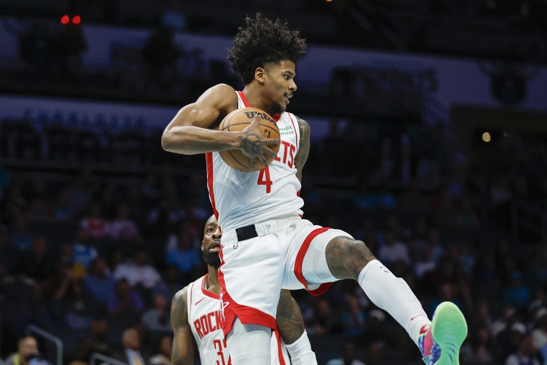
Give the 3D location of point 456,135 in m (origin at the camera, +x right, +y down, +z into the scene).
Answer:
(4.56, -1.18, 20.20)

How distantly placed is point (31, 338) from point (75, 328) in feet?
5.61

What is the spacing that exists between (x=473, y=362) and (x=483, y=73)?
33.7 feet

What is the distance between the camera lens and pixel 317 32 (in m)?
20.1

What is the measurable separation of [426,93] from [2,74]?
9.99 metres

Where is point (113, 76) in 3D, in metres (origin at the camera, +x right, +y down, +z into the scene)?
(-3.43, -2.26, 17.38)

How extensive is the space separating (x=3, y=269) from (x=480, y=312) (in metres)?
7.50

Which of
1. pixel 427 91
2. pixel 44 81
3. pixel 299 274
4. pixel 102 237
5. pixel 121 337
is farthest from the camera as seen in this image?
pixel 427 91

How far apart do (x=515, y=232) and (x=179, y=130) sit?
14186mm

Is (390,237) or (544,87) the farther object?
(544,87)

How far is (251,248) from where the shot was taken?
4.90 m

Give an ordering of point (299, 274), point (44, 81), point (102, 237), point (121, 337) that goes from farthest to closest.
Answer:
point (44, 81)
point (102, 237)
point (121, 337)
point (299, 274)

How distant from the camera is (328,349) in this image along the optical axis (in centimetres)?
1192

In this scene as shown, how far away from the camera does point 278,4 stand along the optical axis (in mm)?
19688

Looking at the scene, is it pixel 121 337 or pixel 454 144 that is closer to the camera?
pixel 121 337

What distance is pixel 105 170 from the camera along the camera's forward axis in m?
16.1

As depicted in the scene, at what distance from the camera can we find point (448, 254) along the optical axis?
14.8 meters

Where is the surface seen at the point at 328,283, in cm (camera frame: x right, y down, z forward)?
(34, 63, 501)

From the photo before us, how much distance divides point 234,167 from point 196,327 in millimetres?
2251

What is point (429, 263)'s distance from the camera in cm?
1433

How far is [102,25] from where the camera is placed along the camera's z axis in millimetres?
18219

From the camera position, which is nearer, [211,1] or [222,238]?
[222,238]

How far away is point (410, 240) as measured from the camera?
48.6 feet
